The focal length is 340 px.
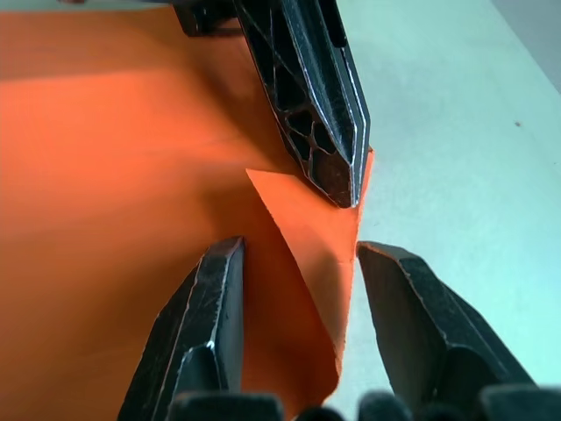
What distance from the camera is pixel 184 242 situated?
0.100m

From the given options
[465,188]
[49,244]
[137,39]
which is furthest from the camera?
[465,188]

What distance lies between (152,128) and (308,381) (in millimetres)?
90

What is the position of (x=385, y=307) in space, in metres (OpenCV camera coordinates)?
(0.025, 0.024, 0.082)

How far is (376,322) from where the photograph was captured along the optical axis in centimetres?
8.6

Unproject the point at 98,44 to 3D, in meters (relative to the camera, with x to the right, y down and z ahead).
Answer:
(-0.063, -0.056, 0.117)

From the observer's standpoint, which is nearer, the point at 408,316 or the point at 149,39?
the point at 408,316

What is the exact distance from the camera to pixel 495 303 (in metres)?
0.140

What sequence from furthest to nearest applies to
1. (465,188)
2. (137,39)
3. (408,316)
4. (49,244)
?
(465,188), (137,39), (49,244), (408,316)

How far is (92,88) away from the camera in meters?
0.112

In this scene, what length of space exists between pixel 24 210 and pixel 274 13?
9.0cm

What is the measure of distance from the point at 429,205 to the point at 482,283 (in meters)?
0.038

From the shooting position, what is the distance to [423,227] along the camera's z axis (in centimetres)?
14.4

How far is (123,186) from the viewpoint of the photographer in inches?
4.05

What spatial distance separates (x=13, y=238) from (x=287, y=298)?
0.248 ft

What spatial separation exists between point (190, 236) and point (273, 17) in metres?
0.069

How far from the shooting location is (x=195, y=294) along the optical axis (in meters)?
0.069

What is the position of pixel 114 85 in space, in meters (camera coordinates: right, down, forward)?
(-0.056, -0.041, 0.114)

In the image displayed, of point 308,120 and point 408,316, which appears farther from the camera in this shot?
point 308,120

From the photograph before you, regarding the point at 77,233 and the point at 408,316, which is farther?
the point at 77,233

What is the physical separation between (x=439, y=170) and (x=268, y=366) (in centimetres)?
12.2

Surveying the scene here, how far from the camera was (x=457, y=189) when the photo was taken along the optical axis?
160 mm

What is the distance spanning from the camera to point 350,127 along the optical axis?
0.348 feet
